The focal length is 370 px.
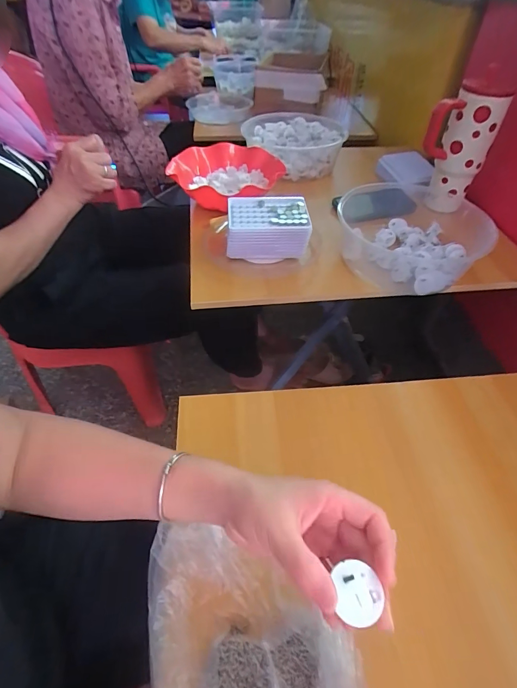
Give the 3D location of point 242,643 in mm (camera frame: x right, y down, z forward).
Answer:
(-12, 241, 296)

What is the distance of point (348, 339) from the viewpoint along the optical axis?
4.014 ft

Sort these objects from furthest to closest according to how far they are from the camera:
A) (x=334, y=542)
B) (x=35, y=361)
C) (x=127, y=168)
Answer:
(x=127, y=168) > (x=35, y=361) > (x=334, y=542)

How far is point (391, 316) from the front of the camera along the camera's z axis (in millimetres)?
1152

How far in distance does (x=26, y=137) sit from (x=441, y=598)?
1055 mm

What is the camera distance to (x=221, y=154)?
90.7 centimetres

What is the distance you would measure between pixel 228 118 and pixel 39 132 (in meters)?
0.87

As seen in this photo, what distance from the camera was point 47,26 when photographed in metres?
1.53

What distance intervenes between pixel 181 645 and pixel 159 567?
0.06 metres

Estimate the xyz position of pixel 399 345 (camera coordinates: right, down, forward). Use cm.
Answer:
(44.6, 0.6, 116.8)

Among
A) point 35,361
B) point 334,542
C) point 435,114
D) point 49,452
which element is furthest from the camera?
point 35,361

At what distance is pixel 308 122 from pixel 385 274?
595 millimetres

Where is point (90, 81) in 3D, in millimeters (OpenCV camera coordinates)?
(-688, -1076, 1511)

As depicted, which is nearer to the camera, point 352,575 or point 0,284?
point 352,575

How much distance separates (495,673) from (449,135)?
87.2cm

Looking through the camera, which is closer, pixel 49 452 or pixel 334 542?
pixel 334 542

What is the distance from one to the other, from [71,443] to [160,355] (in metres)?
0.88

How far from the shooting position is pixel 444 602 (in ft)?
1.35

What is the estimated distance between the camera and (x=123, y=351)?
92.1 centimetres

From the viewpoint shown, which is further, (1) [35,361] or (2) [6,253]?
(1) [35,361]

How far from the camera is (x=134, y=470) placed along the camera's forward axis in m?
0.30

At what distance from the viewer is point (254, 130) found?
97.7cm

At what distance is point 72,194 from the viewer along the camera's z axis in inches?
28.02
